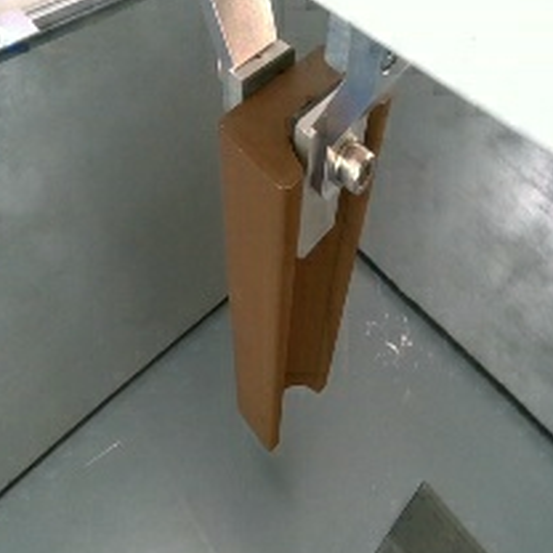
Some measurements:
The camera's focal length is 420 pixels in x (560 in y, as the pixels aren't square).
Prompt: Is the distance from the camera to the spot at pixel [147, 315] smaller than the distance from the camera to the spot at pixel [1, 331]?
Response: no

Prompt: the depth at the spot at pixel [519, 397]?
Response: roughly 0.359 m

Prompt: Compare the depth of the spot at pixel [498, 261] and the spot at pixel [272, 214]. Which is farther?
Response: the spot at pixel [498, 261]

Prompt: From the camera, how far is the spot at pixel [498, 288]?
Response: roughly 0.374 m

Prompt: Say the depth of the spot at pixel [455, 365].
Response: roughly 0.385 m

